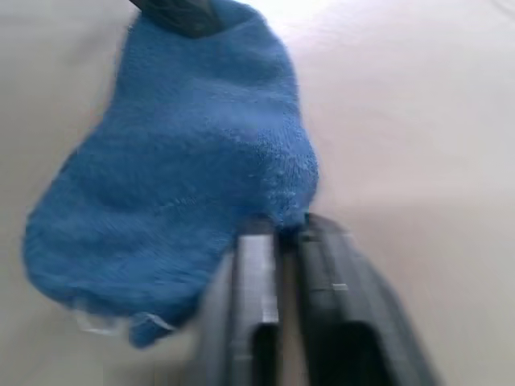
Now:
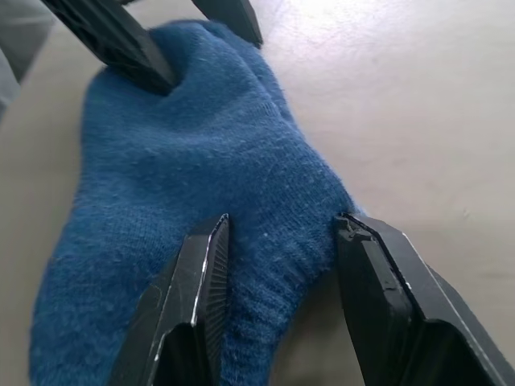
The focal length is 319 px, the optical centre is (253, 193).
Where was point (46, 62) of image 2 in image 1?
out of view
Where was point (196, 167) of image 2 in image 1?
moved
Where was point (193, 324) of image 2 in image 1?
on the gripper
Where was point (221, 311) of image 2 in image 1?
on the gripper
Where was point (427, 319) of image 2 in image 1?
on the gripper
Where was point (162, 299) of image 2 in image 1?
on the gripper
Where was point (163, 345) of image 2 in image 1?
on the gripper
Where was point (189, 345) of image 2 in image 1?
on the gripper
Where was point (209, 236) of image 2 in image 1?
on the gripper
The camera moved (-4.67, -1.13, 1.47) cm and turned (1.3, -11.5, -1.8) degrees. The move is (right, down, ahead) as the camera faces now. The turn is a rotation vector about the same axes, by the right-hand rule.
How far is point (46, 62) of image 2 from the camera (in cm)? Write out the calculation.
In image 1: out of view, so can't triangulate
Depth ≈ 19.8 cm
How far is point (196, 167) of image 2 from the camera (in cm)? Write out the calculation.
In image 1: it moved, so can't triangulate
Depth ≈ 11.2 cm
